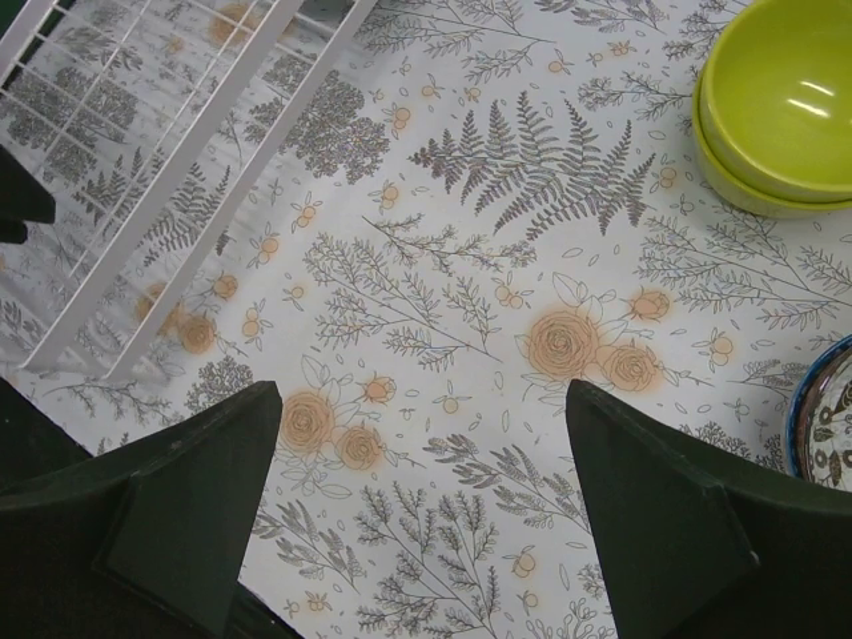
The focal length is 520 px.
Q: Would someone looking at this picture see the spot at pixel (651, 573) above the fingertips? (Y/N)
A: N
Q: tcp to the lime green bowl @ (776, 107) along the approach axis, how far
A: 7.4in
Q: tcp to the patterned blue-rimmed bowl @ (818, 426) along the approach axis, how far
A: 1.6in
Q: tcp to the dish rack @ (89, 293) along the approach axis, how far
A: 4.0in
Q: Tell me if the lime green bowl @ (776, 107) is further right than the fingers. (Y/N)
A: Y
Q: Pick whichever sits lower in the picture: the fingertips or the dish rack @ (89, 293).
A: the fingertips
